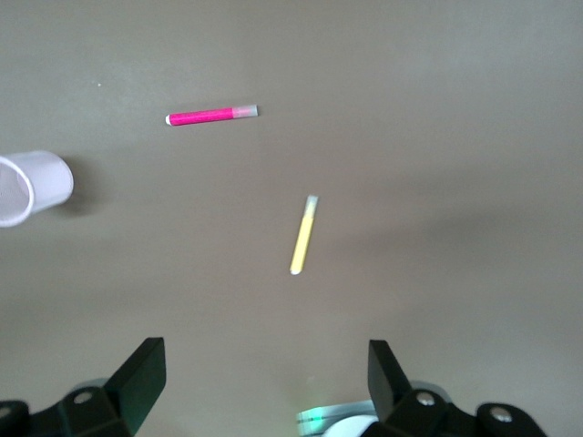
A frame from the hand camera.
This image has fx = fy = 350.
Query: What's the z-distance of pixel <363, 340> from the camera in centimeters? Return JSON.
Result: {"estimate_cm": 63.4}
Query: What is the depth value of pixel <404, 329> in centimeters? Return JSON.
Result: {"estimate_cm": 63.1}
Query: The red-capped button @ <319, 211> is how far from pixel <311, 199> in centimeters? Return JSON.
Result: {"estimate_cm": null}
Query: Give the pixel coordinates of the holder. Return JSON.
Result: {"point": [32, 186]}
